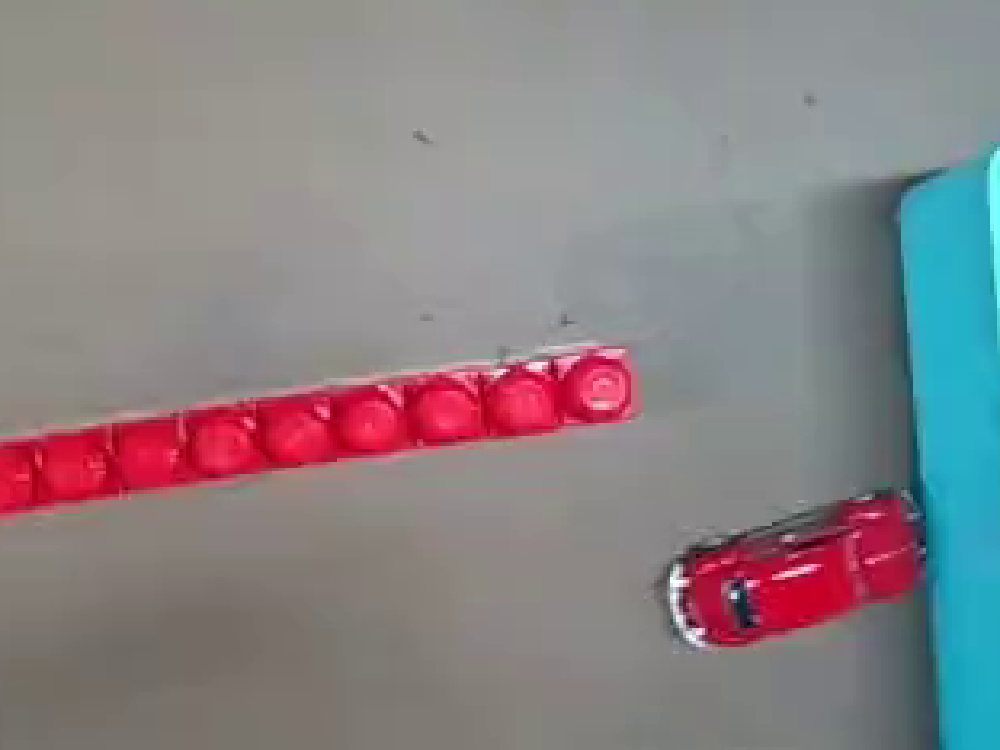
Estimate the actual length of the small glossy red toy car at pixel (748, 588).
Approximately 11.1 cm
